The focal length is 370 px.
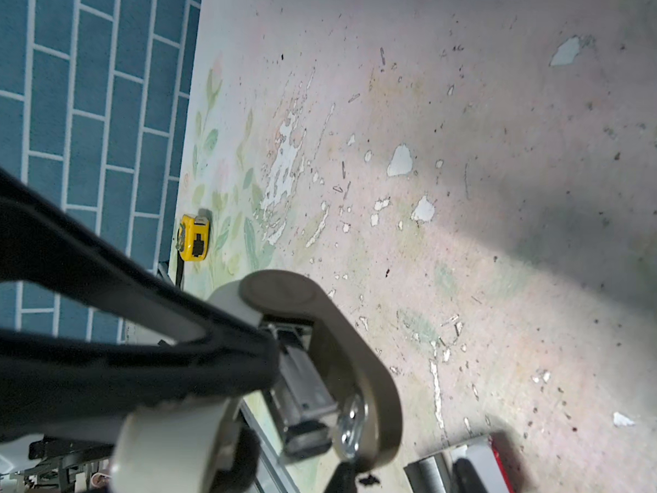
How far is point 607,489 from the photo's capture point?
0.116m

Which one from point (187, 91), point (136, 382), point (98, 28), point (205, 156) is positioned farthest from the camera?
point (187, 91)

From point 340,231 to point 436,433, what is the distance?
140mm

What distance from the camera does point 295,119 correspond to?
13.14 inches

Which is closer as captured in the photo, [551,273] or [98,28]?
[551,273]

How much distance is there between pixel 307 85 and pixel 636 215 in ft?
0.862

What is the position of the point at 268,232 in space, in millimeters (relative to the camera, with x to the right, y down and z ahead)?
(-52, -11, 364)

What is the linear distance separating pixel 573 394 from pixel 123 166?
67.2 cm

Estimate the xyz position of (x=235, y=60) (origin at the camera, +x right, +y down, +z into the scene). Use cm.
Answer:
(-9.9, -19.5, 45.9)

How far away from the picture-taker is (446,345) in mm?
183

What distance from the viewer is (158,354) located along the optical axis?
0.075 m

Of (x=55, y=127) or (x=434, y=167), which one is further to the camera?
(x=55, y=127)

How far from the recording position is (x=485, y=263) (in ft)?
0.547

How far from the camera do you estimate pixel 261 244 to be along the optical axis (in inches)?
14.74

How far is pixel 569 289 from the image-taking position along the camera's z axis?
0.439ft

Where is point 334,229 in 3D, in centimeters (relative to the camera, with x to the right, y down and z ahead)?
(0.7, -1.1, 27.5)

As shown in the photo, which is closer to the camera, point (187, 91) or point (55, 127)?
point (55, 127)

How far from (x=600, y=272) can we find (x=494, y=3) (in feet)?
0.430

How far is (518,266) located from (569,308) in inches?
1.08

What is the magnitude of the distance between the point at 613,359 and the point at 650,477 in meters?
0.038

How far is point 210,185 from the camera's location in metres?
0.510

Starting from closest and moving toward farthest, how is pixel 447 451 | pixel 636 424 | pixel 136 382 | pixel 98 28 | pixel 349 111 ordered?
pixel 136 382
pixel 636 424
pixel 447 451
pixel 349 111
pixel 98 28

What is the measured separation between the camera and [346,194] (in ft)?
0.868
